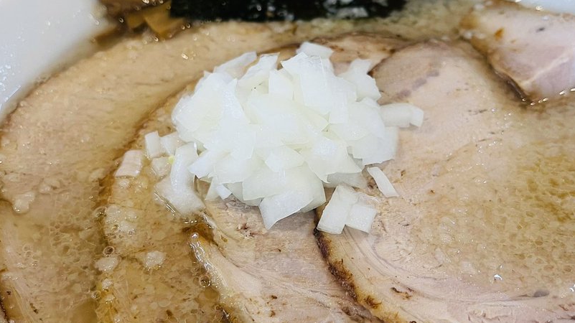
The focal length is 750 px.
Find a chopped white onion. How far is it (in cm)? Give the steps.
Location: (281, 139)
Edges: (147, 144), (418, 121)
Span in the image = √((418 − 147)² + (144 − 121)²) = 272 px
True span ≈ 7.5 cm
Distance = focal length × true span / span in the image = 750 × 7.5 / 272 = 20.7 cm
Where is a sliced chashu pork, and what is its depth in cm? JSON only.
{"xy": [324, 319], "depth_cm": 18.8}
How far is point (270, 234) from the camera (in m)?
0.202
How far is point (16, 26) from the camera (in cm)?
24.6
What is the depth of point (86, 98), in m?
0.248
